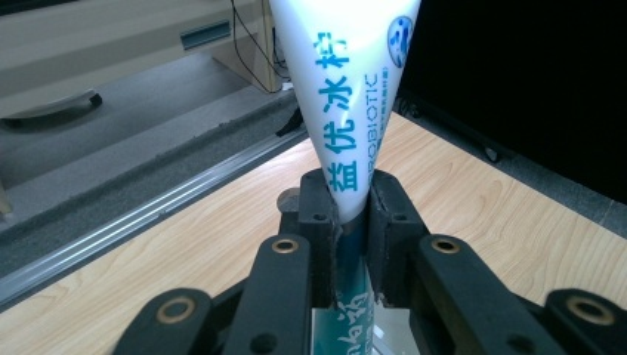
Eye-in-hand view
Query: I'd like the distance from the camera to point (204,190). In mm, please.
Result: 1230 mm
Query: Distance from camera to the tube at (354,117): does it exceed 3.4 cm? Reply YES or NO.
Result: YES
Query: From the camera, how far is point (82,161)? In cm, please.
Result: 128.9 cm
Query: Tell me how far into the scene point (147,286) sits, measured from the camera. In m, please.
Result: 0.329 m
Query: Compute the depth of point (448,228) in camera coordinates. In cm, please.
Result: 38.1 cm
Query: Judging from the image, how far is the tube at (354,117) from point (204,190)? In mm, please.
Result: 1235 mm
